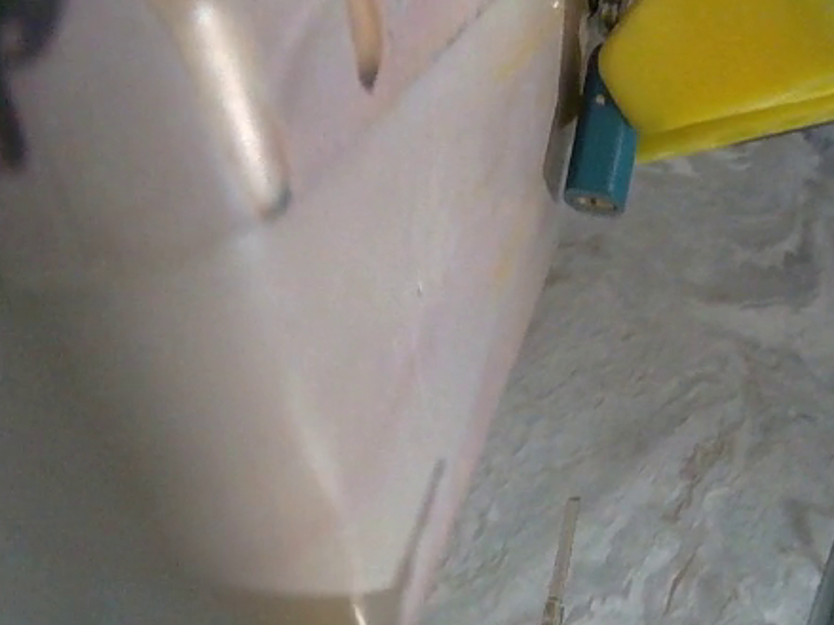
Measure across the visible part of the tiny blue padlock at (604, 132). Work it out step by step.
Real size ~ 1.0 cm
Endpoints: (575, 127), (635, 138)
Size in pixels = sqrt((635 - 575)**2 + (138 - 127)**2) = 61 px
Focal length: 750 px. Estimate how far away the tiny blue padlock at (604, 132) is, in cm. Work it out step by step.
Distance from the camera = focal length * real size / size in pixels = 750 * 1.0 / 61 = 12.3 cm
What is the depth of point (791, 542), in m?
0.352
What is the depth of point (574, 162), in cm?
12.4
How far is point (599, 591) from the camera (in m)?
0.267
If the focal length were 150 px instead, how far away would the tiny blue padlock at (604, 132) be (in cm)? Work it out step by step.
Distance from the camera = focal length * real size / size in pixels = 150 * 1.0 / 61 = 2.5 cm
